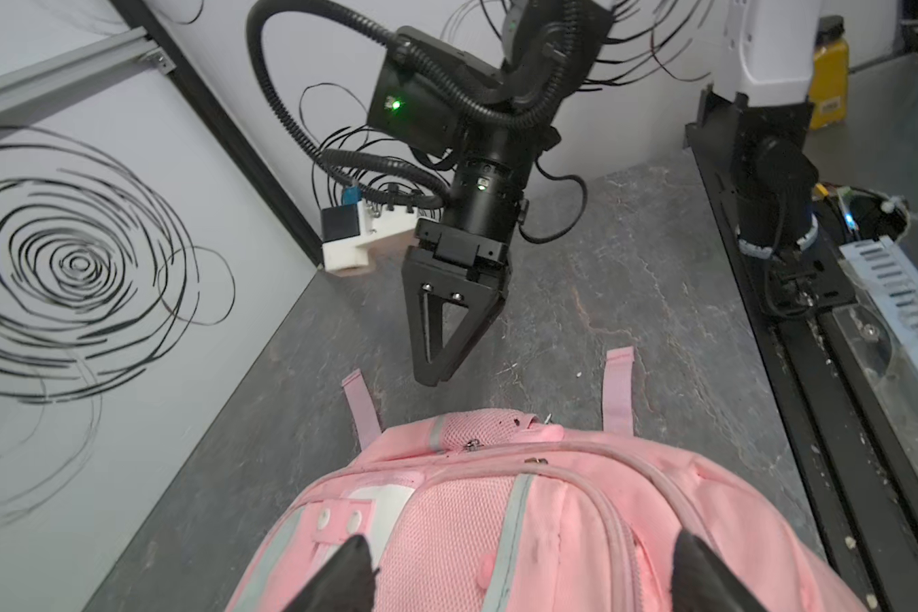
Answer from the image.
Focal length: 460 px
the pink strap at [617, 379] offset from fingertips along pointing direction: 0.281 metres
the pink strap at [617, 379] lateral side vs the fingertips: Right
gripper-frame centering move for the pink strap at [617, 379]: Right: 0.090 metres, down: 0.166 metres
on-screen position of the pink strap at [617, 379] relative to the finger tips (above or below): Above
